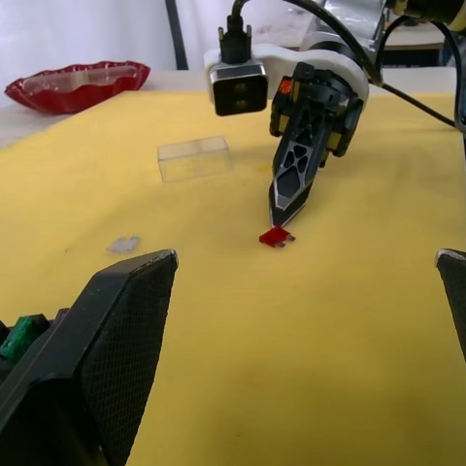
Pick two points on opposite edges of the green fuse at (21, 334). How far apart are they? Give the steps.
Physical span ≈ 1.8 cm
Opposite edges: (5, 357), (32, 322)
Span in pixels = √((32 - 5)² + (357 - 322)²) = 44 px
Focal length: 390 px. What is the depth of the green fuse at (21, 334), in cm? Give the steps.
Depth = focal length × physical span / span in pixels = 390 × 1.8 / 44 = 16.0 cm
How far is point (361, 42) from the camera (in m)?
0.277
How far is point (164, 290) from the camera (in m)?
0.093
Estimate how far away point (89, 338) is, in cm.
6.1
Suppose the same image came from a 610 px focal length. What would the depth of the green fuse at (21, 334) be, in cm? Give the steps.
Depth = focal length × physical span / span in pixels = 610 × 1.8 / 44 = 25.0 cm
